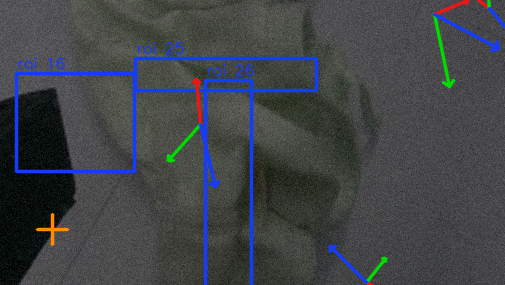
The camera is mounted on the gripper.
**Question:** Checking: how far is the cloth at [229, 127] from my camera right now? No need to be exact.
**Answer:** 5 inches.

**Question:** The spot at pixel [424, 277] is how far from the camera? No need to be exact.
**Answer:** 7 inches.

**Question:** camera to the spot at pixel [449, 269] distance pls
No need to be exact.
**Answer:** 8 inches.

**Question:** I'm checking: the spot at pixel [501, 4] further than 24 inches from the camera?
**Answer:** No.

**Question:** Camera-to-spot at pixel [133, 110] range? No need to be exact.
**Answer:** 7 inches.

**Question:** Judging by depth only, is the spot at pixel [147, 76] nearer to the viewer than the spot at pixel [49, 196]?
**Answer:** No.

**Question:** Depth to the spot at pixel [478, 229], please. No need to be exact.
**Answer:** 8 inches.

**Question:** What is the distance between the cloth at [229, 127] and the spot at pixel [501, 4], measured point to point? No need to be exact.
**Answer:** 8 inches.

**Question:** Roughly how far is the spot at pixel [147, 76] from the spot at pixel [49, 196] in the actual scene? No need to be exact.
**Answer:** 4 inches.

